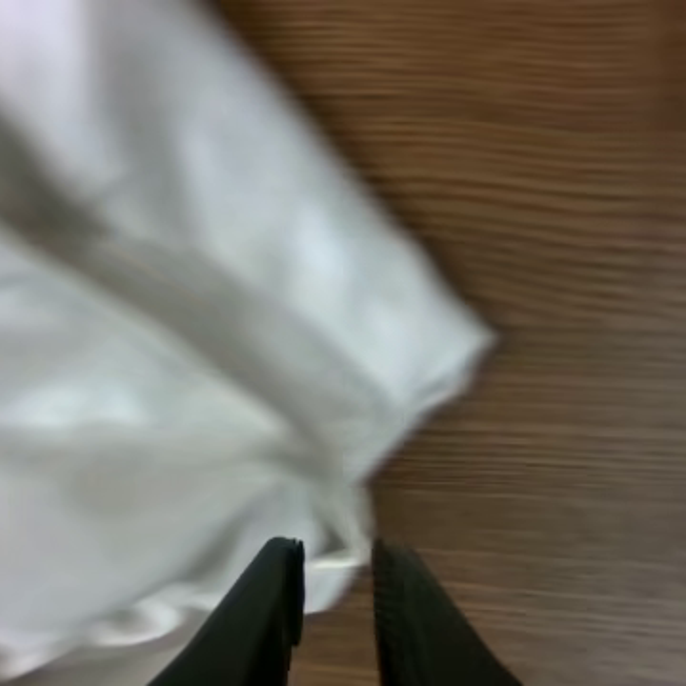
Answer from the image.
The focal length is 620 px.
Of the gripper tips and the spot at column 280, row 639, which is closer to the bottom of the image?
the spot at column 280, row 639

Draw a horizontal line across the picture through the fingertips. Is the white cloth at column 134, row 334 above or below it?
above

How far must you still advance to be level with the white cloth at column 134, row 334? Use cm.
6.4

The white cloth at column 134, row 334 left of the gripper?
yep

